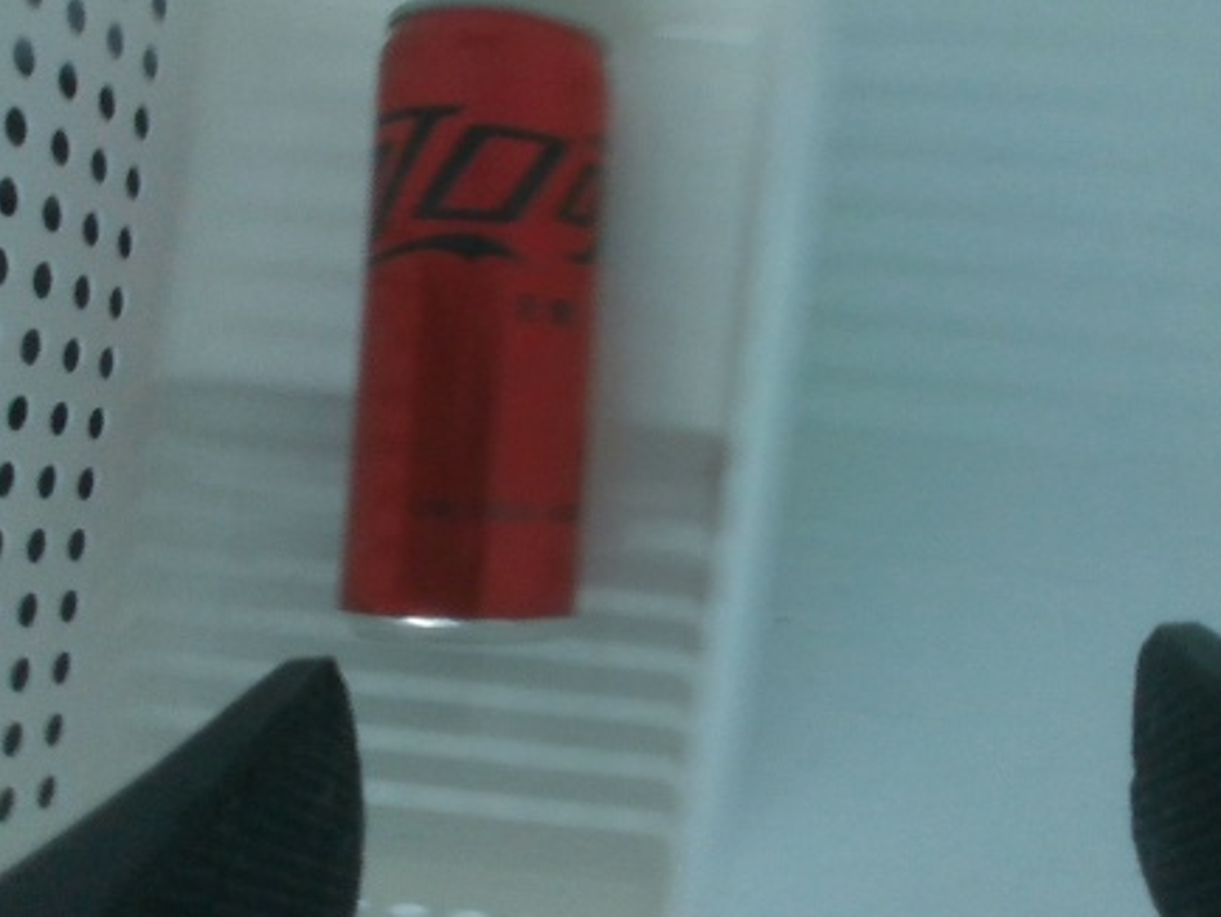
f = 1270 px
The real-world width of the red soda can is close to 52mm.
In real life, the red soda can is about 137mm long.
